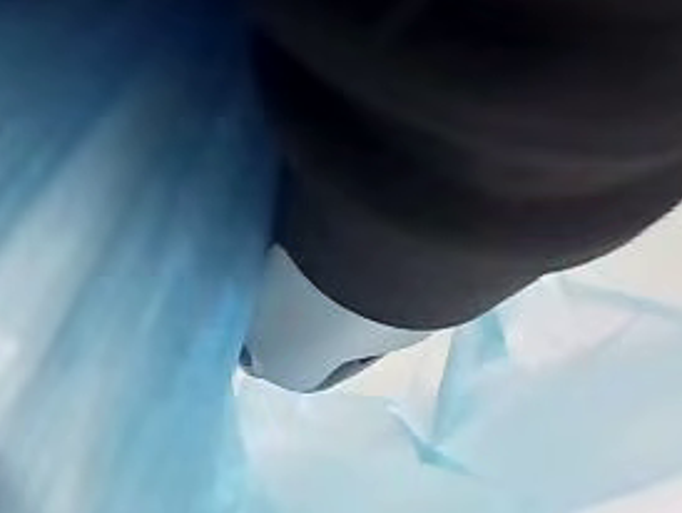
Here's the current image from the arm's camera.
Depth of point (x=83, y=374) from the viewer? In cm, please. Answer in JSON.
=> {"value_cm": 10.3}
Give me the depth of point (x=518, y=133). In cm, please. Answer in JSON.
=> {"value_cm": 6.8}
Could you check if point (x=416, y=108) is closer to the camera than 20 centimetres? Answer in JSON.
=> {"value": true}
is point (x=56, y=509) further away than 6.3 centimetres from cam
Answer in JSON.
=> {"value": true}
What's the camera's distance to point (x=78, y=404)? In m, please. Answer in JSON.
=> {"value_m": 0.100}
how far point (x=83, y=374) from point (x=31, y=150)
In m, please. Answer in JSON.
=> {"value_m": 0.032}
